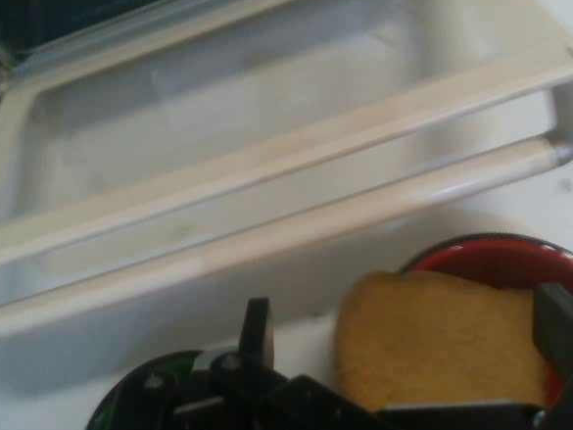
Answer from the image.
What's the range from the camera to the door handle near (271, 241)? I need it in cm. Roughly is fine. If it isn't there, say "null".
=> 33
Where in the image do you see the red plate, and how far from the camera (in cm)? If it isn't there, say "null".
=> (506, 260), 35 cm
